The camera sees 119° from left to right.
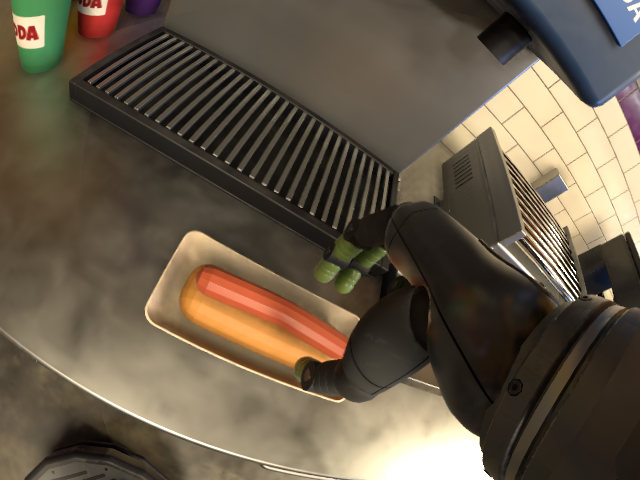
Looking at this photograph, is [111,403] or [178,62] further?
[178,62]

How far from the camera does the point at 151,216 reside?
0.260 metres

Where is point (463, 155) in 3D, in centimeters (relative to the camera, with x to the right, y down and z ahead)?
(29.1, -17.1, 56.2)

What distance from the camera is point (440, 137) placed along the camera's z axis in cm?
39.3

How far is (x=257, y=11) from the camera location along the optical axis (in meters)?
0.308

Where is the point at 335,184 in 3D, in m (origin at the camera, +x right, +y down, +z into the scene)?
(0.019, -0.067, 0.370)

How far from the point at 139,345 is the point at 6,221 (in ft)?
0.568

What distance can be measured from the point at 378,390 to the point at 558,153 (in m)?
0.825

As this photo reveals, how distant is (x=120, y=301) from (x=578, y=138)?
0.932 m

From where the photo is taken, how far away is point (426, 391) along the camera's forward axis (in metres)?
0.336

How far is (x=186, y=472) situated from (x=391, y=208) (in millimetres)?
1138

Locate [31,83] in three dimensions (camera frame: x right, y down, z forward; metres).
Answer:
(-0.352, -0.191, 0.221)

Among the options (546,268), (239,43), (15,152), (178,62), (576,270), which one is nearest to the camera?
(15,152)

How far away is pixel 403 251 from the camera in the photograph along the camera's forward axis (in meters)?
0.116

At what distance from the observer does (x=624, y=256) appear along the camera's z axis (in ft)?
1.821

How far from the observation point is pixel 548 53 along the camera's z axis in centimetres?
16.4

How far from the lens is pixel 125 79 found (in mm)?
268

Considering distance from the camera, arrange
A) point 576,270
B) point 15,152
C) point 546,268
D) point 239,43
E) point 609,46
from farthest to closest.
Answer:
point 576,270, point 546,268, point 239,43, point 15,152, point 609,46

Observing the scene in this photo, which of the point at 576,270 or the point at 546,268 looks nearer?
the point at 546,268

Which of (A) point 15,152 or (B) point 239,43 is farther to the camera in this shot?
(B) point 239,43

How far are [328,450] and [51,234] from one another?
0.325 meters

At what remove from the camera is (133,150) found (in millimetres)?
275

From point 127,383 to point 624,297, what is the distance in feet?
3.302
